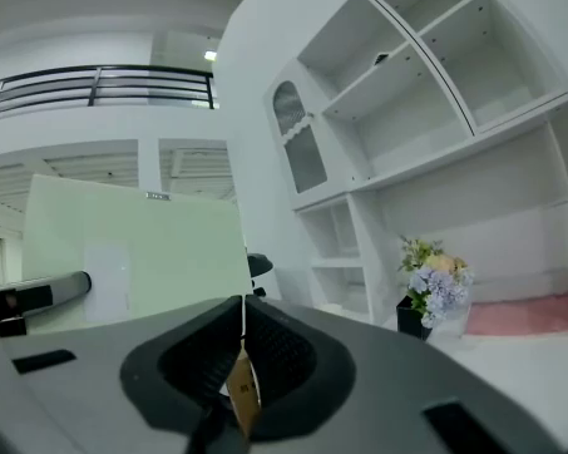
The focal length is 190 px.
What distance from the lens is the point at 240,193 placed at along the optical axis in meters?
1.855

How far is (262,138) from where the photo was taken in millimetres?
1399

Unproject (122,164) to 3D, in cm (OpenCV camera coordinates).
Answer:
(-226.1, -83.7, 196.9)

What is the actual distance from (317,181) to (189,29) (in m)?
3.792

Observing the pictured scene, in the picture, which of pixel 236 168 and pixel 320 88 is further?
pixel 236 168

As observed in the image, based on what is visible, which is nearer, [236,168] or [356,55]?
[356,55]

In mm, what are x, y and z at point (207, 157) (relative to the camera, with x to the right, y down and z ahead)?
(-1144, -1052, 2574)

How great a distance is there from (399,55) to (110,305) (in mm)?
833

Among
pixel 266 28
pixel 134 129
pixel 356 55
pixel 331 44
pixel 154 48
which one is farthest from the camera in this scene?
pixel 154 48

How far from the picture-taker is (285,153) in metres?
0.843

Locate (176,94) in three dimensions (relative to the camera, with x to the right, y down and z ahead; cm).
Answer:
(-134.2, -170.2, 181.3)

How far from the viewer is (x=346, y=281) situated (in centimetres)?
98.0

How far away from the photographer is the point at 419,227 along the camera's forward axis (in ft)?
2.268

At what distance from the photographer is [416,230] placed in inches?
27.61

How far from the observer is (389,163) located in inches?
28.81

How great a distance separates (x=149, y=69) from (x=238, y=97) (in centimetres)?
151.3

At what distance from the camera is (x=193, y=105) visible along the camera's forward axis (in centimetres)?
192.6

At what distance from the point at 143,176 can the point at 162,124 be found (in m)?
0.621

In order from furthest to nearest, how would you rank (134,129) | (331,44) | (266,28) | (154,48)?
(154,48) → (134,129) → (266,28) → (331,44)

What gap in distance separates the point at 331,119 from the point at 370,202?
35.8 cm

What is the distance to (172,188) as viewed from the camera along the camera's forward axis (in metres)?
3.018

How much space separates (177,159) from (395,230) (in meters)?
2.437

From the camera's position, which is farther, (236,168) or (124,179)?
(124,179)
